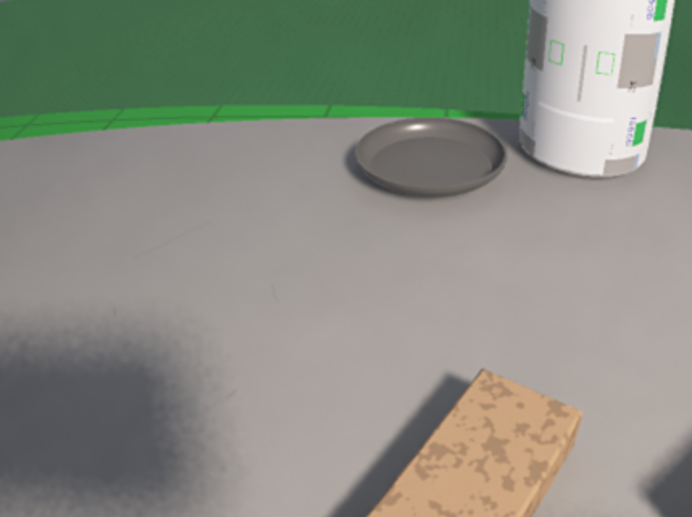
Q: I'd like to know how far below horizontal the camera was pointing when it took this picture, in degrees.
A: 37
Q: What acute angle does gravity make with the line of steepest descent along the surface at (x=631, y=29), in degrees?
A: 0
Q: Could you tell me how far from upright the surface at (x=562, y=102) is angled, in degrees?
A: 0
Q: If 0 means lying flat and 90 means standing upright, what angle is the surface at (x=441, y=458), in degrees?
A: 0
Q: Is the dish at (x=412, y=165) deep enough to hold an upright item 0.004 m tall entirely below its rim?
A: yes
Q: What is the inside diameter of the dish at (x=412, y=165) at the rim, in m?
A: 0.055
